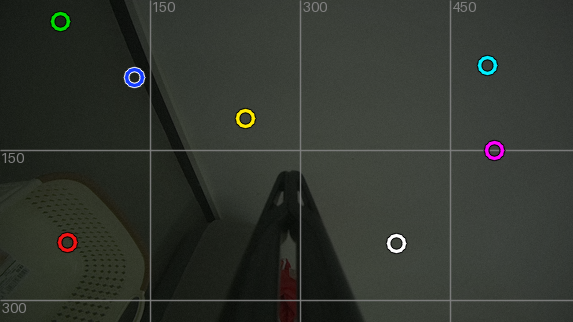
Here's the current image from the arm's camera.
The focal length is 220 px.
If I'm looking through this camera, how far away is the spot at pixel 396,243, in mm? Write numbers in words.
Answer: eight hundred thirty-four millimetres
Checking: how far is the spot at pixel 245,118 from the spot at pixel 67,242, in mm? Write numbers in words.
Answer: four hundred ninety-four millimetres
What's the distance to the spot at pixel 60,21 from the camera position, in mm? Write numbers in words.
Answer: four hundred two millimetres
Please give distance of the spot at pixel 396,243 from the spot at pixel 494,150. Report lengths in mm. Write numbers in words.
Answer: four hundred fifty-one millimetres
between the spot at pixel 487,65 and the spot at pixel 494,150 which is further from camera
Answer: the spot at pixel 494,150
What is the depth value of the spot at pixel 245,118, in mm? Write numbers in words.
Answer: six hundred forty-nine millimetres
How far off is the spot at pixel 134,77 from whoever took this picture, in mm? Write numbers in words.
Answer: five hundred ninety-seven millimetres
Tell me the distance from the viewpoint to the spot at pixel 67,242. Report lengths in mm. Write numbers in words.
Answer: three hundred ninety-seven millimetres
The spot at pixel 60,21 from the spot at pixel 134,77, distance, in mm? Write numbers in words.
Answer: two hundred one millimetres
